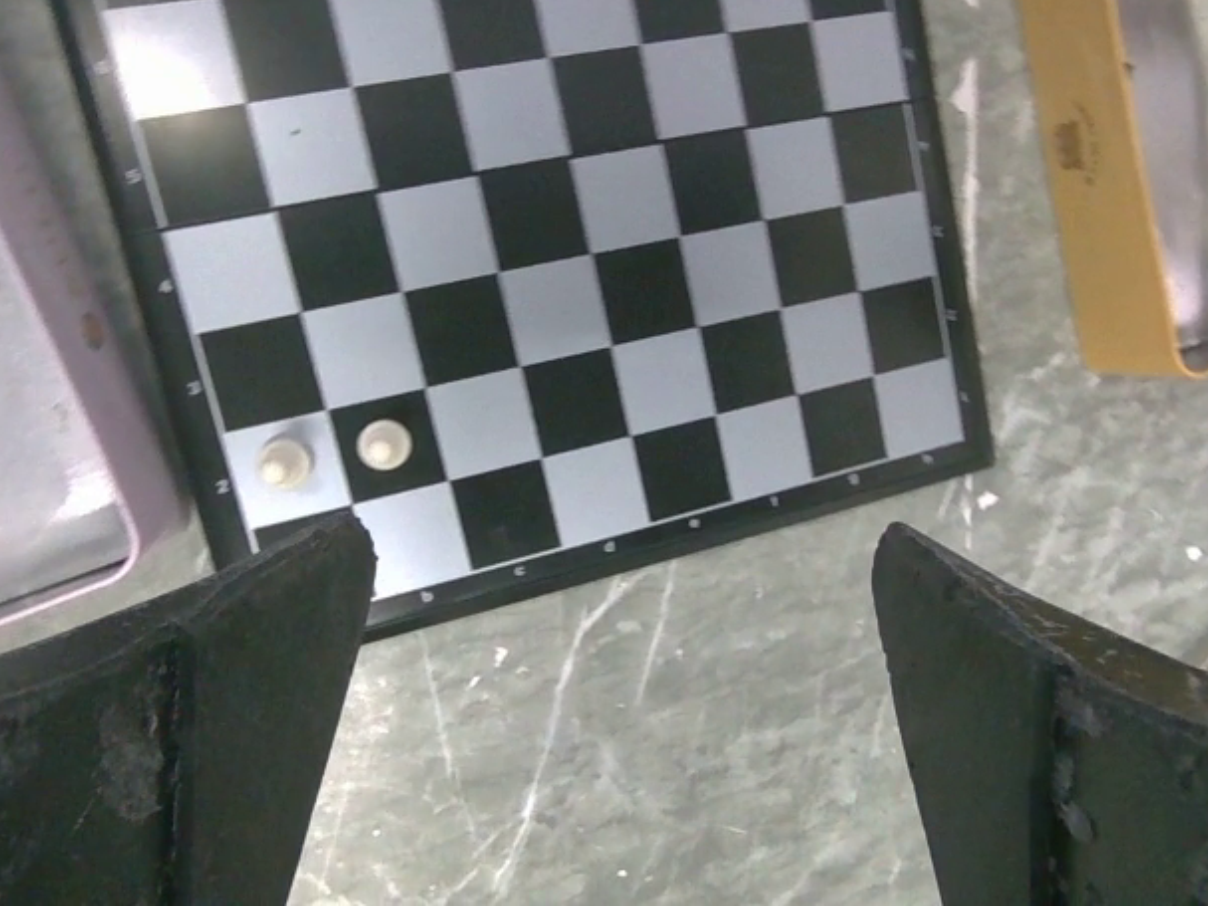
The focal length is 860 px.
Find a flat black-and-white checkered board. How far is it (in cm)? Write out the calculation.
Pixel: (609, 229)
Opposite edges: (144, 303), (941, 169)
Span in pixels = √((941 - 144)² + (303 - 169)²) = 808 px
Real span ≈ 27.5 cm
Distance from the camera = focal length · real span / span in pixels = 860 · 27.5 / 808 = 29.3 cm
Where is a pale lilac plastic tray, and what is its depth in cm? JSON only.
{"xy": [10, 528], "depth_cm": 26.8}
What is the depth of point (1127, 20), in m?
0.350
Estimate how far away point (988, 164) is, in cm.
34.3
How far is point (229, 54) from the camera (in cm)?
25.9
